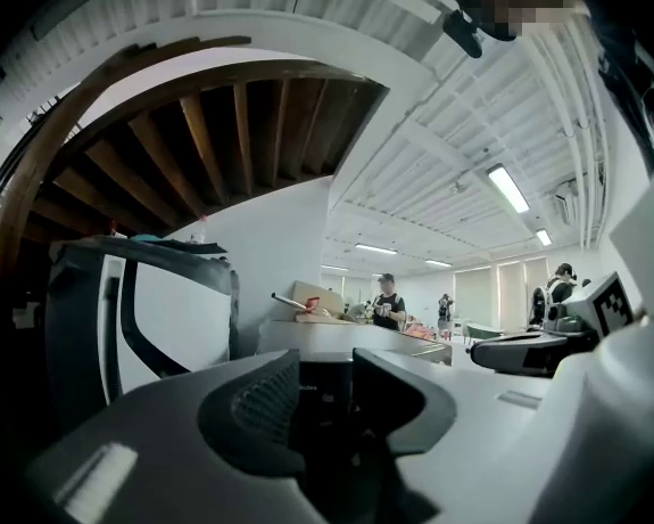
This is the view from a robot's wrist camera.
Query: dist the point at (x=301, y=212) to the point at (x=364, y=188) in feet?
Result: 4.0 feet
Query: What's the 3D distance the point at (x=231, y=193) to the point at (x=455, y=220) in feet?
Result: 12.7 feet
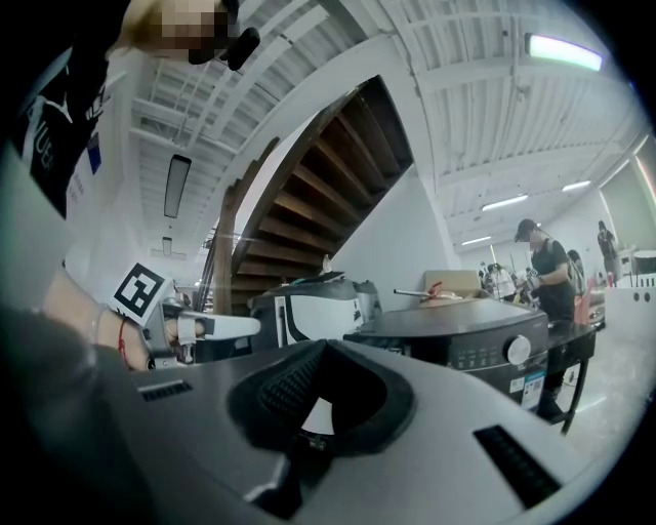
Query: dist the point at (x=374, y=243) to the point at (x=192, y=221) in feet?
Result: 10.9 feet
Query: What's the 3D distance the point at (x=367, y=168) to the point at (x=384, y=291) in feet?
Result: 4.7 feet
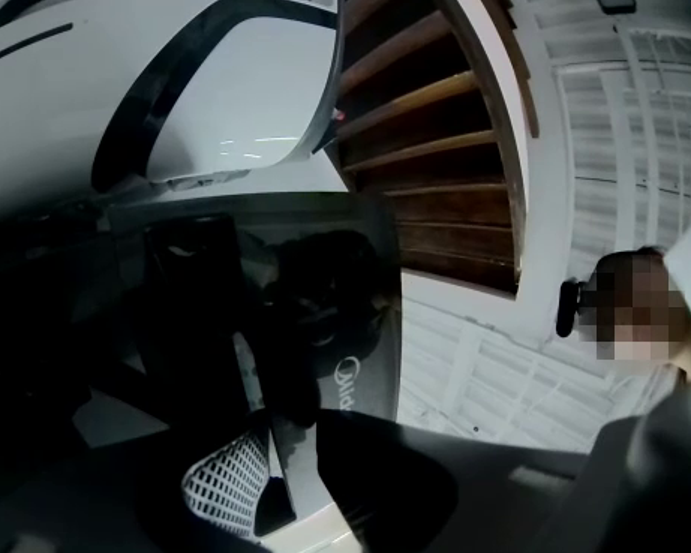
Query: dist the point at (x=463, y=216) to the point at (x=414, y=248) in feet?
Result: 2.0 feet
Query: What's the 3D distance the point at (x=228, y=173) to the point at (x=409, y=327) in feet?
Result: 7.5 feet
